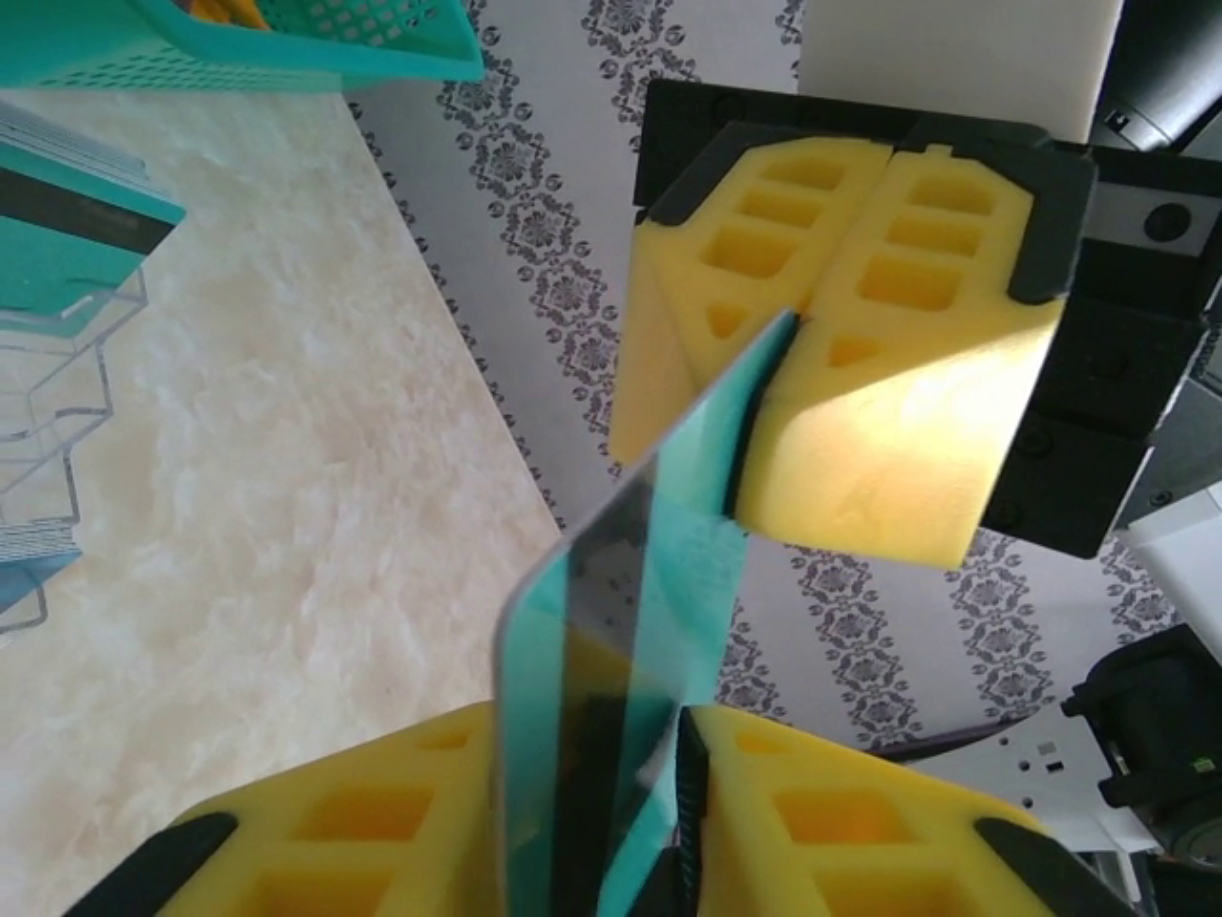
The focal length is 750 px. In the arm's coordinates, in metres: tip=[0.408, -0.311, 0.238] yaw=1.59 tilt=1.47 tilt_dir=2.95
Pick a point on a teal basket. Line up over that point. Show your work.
Teal basket: pixel (325, 46)
Going straight down, the gripper lands at: (604, 739)
Gap right in the picture ≈ -0.072 m
Gap up in the picture ≈ 0.311 m
Picture right, in the arm's axes = (cos(yaw), sin(yaw)) = (cos(1.59), sin(1.59)) = (-0.019, 1.000)
Picture up, in the arm's axes = (-sin(yaw), cos(yaw)) = (-1.000, -0.019)
Move = gap right × picture right + gap up × picture up = -0.072 × (-0.019, 1.000) + 0.311 × (-1.000, -0.019) = (-0.310, -0.078) m
Goal = tip + move = (0.408, -0.311) + (-0.310, -0.078) = (0.098, -0.389) m
Length of the move = √((-0.310)² + (-0.078)²) = 0.320 m
Lined up to begin with (within 0.02 m)? 0.320 ≥ 0.02, so no
